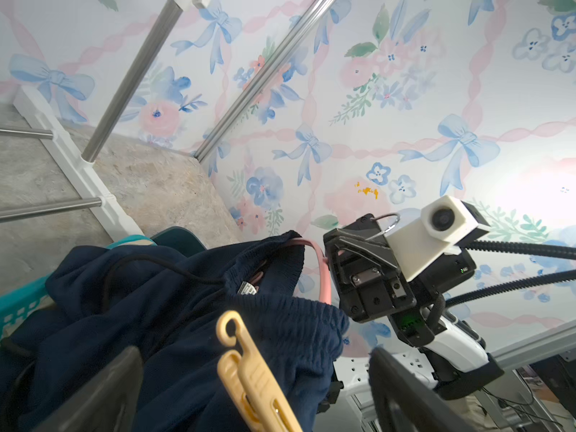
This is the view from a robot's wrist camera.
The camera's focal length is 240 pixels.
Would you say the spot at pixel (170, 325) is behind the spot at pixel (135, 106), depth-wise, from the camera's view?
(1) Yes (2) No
2
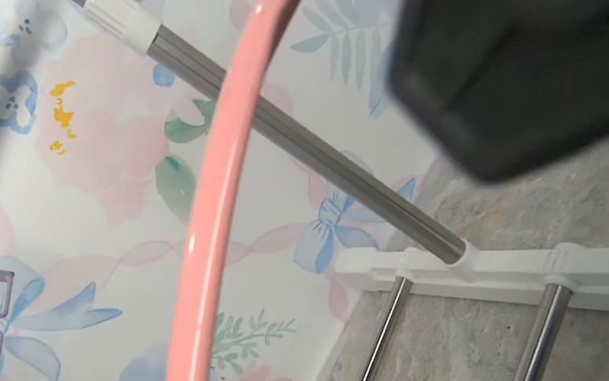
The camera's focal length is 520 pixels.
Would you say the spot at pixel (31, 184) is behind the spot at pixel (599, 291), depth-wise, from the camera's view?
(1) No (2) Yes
2
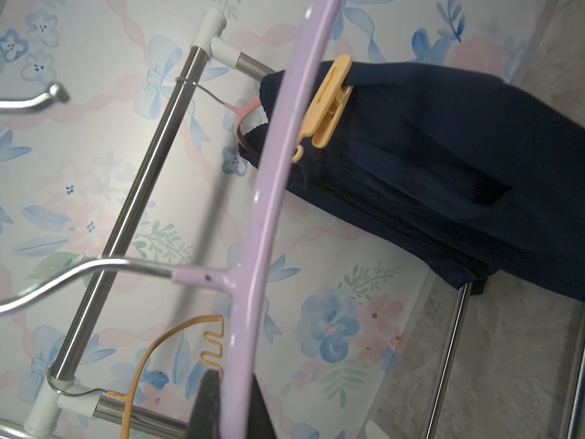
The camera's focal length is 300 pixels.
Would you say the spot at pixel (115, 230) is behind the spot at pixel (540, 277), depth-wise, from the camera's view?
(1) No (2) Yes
1
